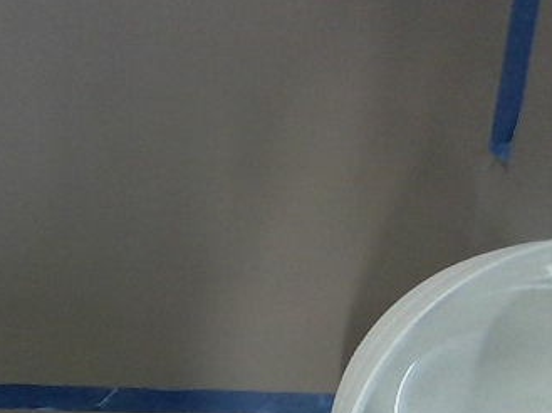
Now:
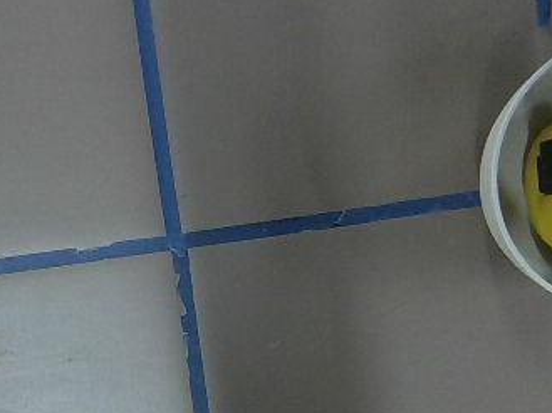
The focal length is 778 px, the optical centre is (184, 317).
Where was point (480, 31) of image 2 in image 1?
[395, 141]
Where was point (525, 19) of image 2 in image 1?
[472, 137]
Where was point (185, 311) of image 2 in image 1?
out of view
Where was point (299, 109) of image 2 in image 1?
[65, 210]
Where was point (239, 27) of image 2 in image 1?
out of view
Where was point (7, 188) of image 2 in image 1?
out of view
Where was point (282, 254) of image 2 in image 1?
out of view
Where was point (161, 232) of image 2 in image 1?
out of view
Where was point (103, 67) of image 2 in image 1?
out of view
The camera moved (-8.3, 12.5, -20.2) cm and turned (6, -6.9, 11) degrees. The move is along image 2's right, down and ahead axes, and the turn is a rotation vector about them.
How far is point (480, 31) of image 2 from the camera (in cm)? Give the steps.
Match in image 1: (395, 141)
Lens distortion: small
Without the rotation = (395, 141) rotated by (-6, 6.9, -11) degrees = (462, 173)
Shift in y = 173 - 31 = 142 px
Pixels from centre = 173 - 317 = -144 px
Depth = (focal length * move down - pixels from centre * move ahead) / shift = (778 * 12.5 - (-144) * (-20.2)) / 142 = (9725 - 2908.8) / 142 = 6816.2 / 142 = 48.0 cm
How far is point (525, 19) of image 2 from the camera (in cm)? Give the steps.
Match in image 1: (472, 137)
Lens distortion: small
Without the rotation = (472, 137) rotated by (-6, 6.9, -11) degrees = (542, 152)
Shift in y = 152 - 19 = 133 px
Pixels from centre = 152 - 317 = -165 px
Depth = (focal length * move down - pixels from centre * move ahead) / shift = (778 * 12.5 - (-165) * (-20.2)) / 133 = (9725 - 3333) / 133 = 6392 / 133 = 48.1 cm
